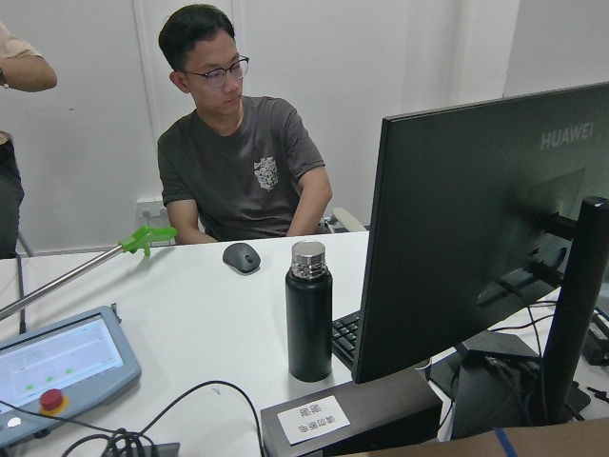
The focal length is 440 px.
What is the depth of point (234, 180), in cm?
127.7
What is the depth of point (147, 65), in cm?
200.2
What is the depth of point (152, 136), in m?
2.150
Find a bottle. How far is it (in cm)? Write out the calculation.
Pixel: (307, 278)
Endpoints: (286, 311), (331, 311)
Apparent span = 331 - 286 = 45 px
Physical span: about 6.6 cm
Distance from the camera = focal length * physical span / apparent span = 440 * 6.6 / 45 = 64.5 cm
